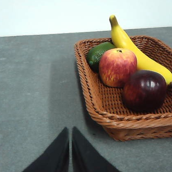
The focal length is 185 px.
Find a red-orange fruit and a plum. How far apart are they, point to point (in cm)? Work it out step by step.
Red-orange fruit: pixel (117, 66), depth ≈ 32.3 cm
Plum: pixel (144, 89), depth ≈ 26.7 cm
Gap in the image plane ≈ 4.5 cm
Depth gap = 32.3 - 26.7 = 5.6 cm
Distance = √(gap in the image plane² + depth gap²) = √(4.5² + 5.6²) = 7.2 cm
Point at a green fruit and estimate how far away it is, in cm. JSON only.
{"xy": [98, 54], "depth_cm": 38.6}
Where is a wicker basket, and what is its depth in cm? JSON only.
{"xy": [133, 124], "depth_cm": 20.8}
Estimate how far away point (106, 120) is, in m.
0.21
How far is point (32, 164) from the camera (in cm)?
7.9
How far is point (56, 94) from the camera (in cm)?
36.5
